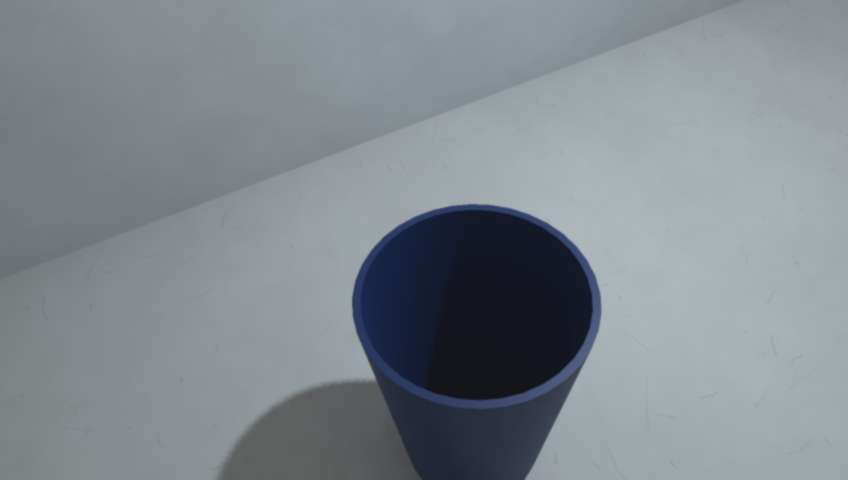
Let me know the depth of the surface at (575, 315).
0.292 metres
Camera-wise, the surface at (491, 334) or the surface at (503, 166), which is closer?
the surface at (491, 334)
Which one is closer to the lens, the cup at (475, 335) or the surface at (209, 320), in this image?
the cup at (475, 335)
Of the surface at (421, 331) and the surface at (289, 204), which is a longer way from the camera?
the surface at (289, 204)
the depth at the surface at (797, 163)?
0.467 metres
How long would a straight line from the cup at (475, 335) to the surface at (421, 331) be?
0.028 metres
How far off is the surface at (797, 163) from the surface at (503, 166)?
0.177 metres
